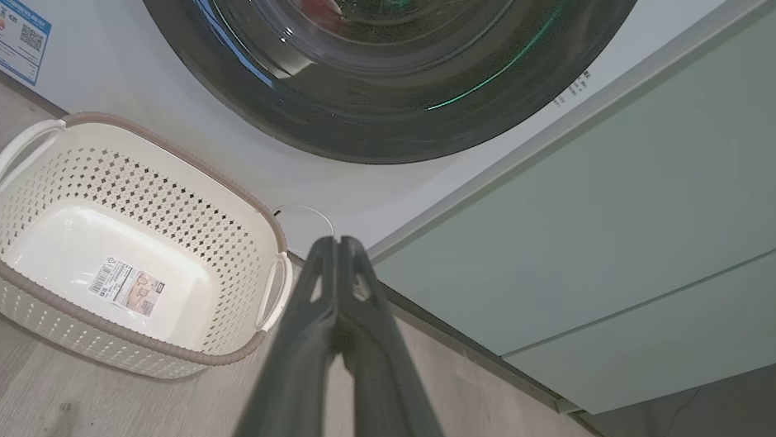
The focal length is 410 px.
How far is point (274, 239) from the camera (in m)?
0.544
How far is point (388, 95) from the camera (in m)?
0.457
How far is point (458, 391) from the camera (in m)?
0.869
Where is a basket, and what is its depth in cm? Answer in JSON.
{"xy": [136, 266], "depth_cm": 53.9}
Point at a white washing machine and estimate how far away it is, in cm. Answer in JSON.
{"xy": [356, 51], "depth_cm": 46.2}
